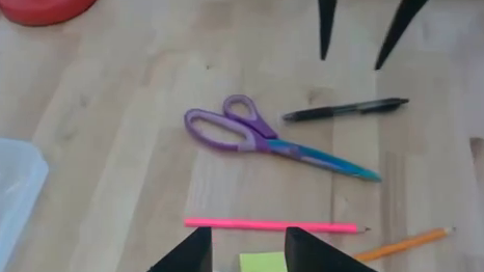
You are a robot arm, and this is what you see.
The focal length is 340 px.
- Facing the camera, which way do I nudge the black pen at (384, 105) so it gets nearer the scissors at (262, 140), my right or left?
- Right
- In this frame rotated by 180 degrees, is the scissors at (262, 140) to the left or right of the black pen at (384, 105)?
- Right
